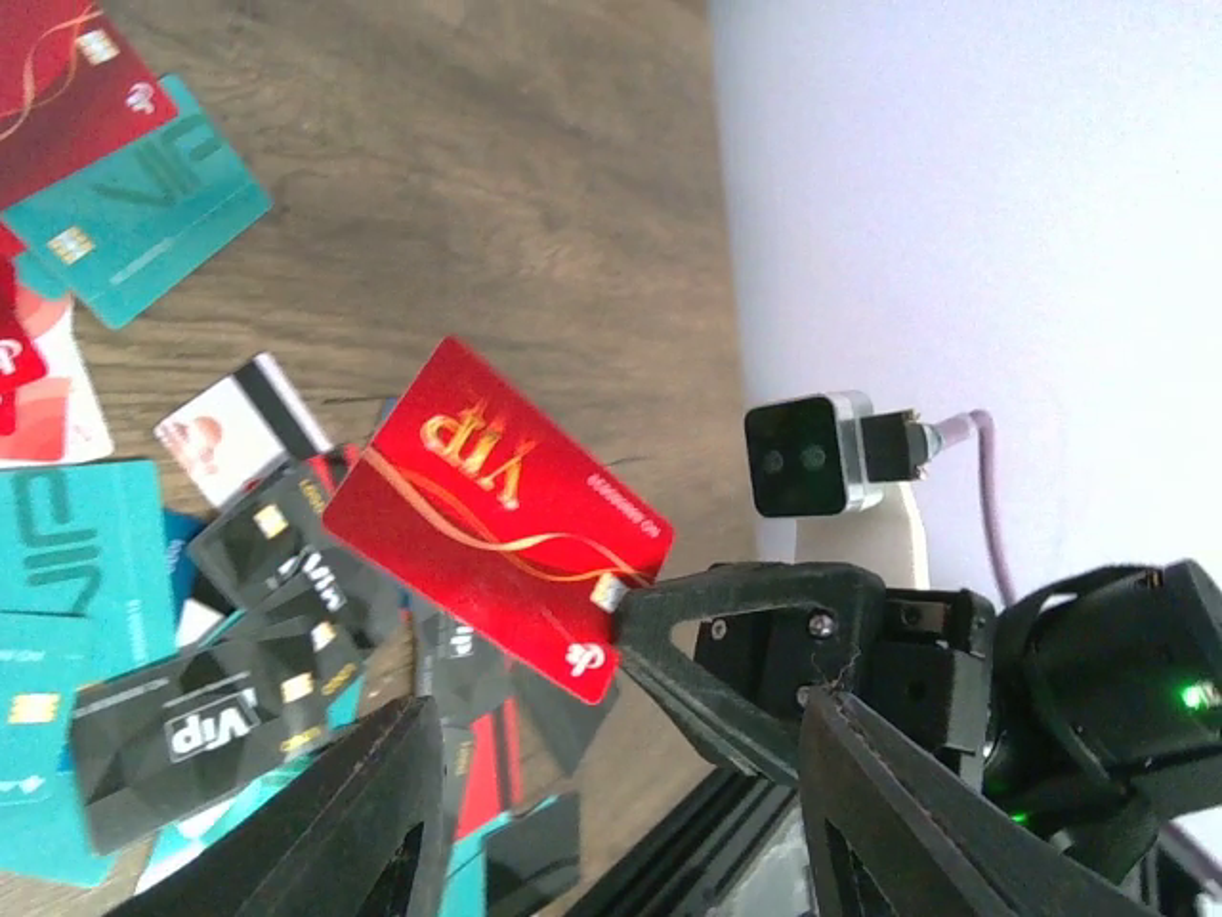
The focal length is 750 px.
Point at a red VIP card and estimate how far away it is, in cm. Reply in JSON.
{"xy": [501, 518], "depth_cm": 17.7}
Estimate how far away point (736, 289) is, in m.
0.718
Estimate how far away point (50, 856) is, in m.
0.227
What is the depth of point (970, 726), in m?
0.206
